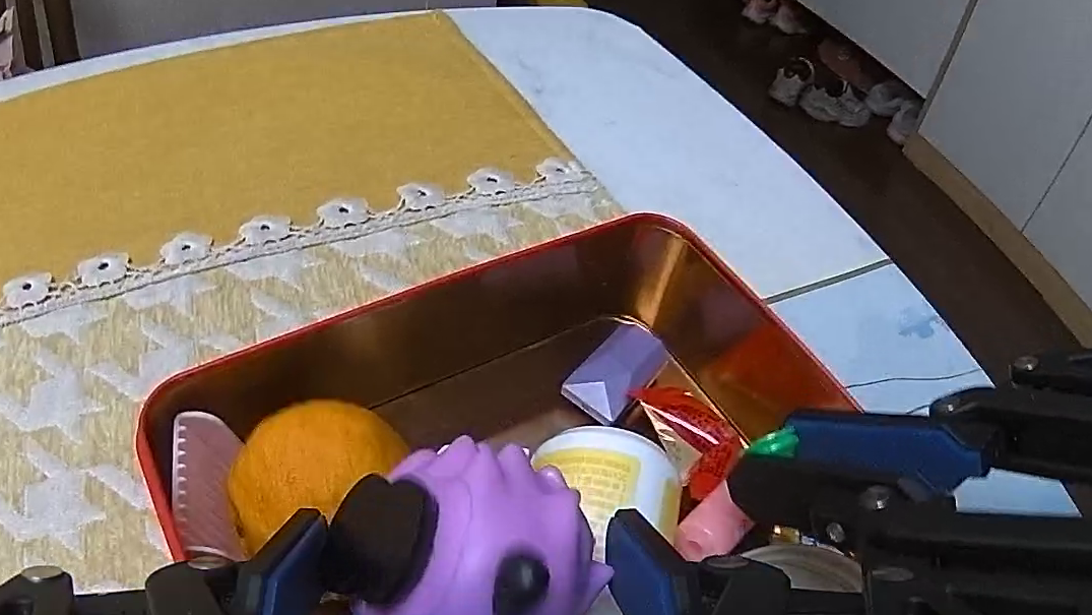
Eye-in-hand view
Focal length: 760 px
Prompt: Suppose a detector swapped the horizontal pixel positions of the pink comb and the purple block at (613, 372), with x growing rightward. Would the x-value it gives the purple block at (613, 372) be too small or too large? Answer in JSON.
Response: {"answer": "too small"}

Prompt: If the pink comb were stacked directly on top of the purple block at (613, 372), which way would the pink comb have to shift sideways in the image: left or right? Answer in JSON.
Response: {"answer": "right"}

